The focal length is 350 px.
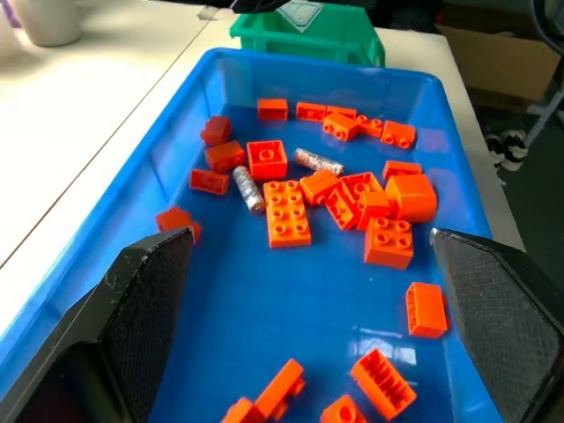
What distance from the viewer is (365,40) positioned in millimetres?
431

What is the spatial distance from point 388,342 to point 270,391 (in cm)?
7.8

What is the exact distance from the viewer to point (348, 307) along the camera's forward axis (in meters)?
0.22

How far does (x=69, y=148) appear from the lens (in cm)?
31.8

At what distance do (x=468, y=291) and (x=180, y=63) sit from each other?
456 millimetres

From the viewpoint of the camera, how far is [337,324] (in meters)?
0.21

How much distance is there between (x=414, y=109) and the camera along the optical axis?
0.35 metres

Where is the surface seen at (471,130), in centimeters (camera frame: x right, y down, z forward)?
(20.8, -9.1, 37.7)

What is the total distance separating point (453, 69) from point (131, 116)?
0.43m

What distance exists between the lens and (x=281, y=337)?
8.15 inches

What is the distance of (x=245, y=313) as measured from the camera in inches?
8.52

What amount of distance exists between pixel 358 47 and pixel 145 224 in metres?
0.26

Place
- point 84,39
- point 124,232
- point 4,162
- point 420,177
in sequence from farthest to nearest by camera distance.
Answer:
point 84,39 > point 4,162 > point 420,177 > point 124,232

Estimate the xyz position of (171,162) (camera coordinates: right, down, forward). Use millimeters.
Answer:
(-85, -39, 266)

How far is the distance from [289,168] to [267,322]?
0.471 ft

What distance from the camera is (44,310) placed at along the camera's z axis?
15.4 centimetres

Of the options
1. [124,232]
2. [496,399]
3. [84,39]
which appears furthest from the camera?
[84,39]

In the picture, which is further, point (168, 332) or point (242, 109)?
point (242, 109)

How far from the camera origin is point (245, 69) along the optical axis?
350 mm

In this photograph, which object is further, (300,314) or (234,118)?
(234,118)

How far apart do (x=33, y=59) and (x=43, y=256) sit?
0.34m

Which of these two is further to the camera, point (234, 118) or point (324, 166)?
point (234, 118)

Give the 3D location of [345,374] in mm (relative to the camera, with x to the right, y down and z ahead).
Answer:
(36, 90, 194)
